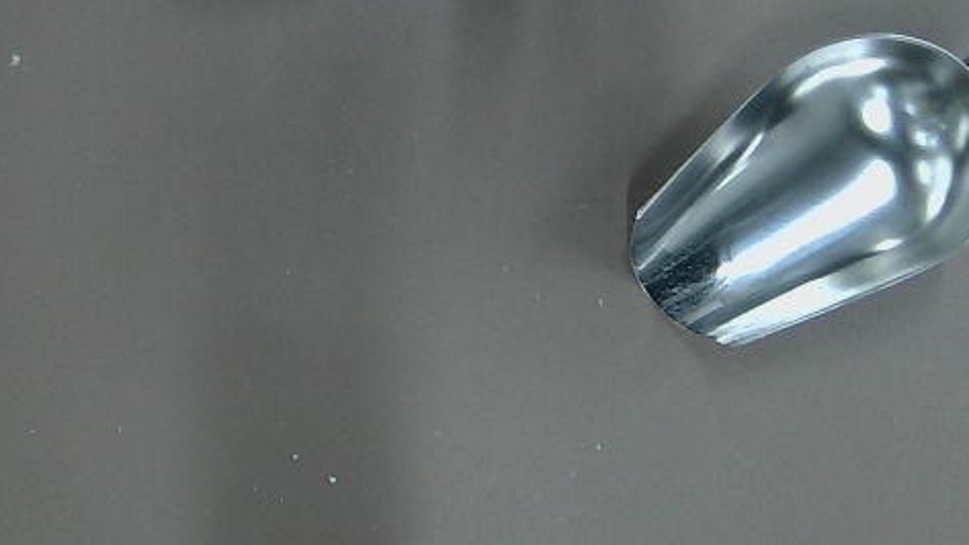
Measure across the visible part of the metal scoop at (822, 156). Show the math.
Actual size ≈ 9.6 cm
Endpoints: (785, 70), (878, 288)
Apparent size = √((878 − 785)² + (288 − 70)²) = 237 px
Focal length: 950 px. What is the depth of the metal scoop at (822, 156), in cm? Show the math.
Depth = focal length × actual size / apparent size = 950 × 9.6 / 237 = 38.5 cm
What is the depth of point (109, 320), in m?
0.442
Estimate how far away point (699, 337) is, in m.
0.415
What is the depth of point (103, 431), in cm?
43.8
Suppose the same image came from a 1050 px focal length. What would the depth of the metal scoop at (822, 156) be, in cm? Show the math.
Depth = focal length × actual size / apparent size = 1050 × 9.6 / 237 = 42.5 cm
